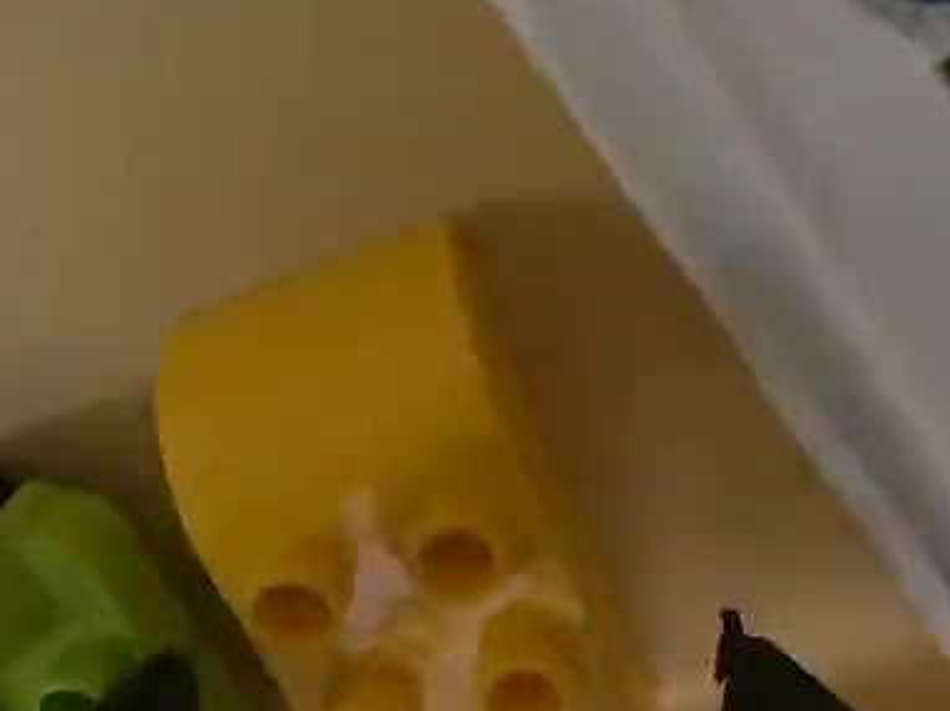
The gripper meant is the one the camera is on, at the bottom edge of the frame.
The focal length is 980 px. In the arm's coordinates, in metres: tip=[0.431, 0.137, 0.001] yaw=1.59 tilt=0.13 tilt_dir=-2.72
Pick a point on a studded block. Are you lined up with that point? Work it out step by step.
Studded block: pixel (389, 513)
Going straight down, the gripper lands at: (464, 687)
Error right in the picture ≈ -0.007 m
Error up in the picture ≈ 0.019 m
Picture right, in the arm's axes = (cos(yaw), sin(yaw)) = (cos(1.59), sin(1.59)) = (-0.019, 1.000)
Picture up, in the arm's axes = (-sin(yaw), cos(yaw)) = (-1.000, -0.019)
Move = error right × picture right + error up × picture up = -0.007 × (-0.019, 1.000) + 0.019 × (-1.000, -0.019) = (-0.019, -0.007) m
Goal = tip + move = (0.431, 0.137) + (-0.019, -0.007) = (0.412, 0.130) m
Length of the move = √((-0.019)² + (-0.007)²) = 0.02025 m
Lined up (within 0.02 m)? 0.02025 ≥ 0.02, so no
